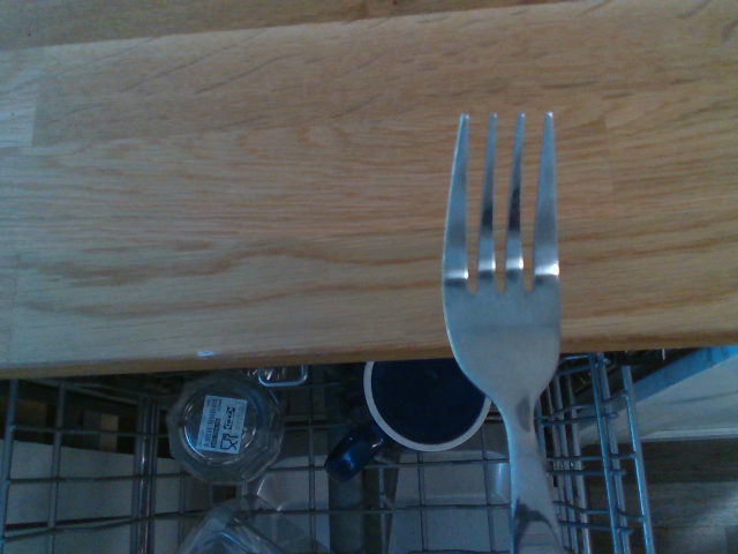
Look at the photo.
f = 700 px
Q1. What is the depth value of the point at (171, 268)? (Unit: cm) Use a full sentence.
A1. The z-distance from the camera to the point at (171, 268) is 30.5 cm.

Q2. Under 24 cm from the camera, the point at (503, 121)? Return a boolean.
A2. False

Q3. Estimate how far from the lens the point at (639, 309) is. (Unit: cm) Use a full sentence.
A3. In camera coordinates, the point at (639, 309) has a depth of 27.9 cm.

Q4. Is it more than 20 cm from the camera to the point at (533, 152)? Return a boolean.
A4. True

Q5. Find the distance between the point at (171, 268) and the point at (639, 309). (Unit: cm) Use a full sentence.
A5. The actual distance between the point at (171, 268) and the point at (639, 309) is close to 19.6 cm.

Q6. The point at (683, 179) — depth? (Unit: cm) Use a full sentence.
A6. The camera's distance to the point at (683, 179) comes out to 29.1 cm.

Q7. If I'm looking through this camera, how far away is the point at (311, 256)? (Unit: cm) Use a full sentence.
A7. As far as I can tell, the point at (311, 256) is 30.0 cm from the camera.

